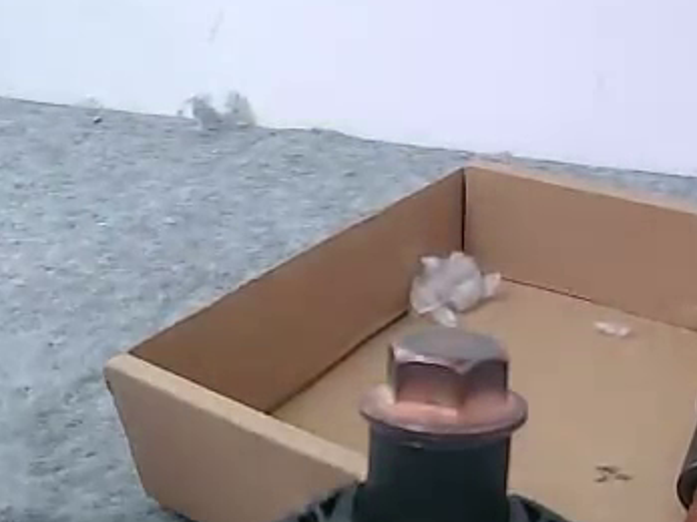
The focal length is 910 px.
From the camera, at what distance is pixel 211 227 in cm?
40.8

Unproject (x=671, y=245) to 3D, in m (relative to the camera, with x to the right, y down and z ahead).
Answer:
(0.105, -0.005, 0.286)

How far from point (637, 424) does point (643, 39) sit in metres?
0.23

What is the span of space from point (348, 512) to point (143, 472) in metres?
0.13

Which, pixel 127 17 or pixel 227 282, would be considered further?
pixel 127 17

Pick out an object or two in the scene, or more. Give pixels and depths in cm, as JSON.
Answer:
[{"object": "cardboard box", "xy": [203, 430], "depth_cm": 20.3}]

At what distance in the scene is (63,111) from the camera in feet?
1.93

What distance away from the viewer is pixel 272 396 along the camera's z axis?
270 millimetres

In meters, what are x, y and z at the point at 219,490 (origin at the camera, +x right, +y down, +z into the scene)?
(-0.029, 0.053, 0.212)

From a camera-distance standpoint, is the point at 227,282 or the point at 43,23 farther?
the point at 43,23

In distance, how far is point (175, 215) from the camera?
1.388 feet

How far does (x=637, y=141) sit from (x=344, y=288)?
8.42 inches

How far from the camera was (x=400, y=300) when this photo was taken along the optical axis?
1.018 ft

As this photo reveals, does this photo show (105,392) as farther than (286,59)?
No

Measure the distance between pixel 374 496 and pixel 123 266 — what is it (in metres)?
0.28

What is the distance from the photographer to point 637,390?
0.26m

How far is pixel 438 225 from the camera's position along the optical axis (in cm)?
31.9

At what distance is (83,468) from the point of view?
261 mm
